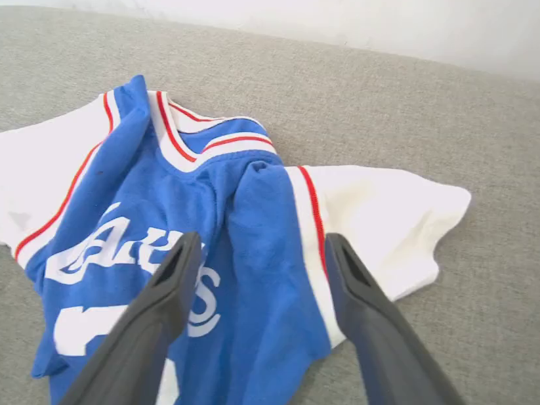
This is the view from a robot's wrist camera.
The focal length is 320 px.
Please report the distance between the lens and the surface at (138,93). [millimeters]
272 mm
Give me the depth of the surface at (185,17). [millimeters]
552 mm
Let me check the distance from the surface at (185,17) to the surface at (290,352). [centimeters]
57.1 cm
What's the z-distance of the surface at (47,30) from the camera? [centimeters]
41.8 cm
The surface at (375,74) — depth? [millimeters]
337 mm
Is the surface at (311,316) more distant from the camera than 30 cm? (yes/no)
no
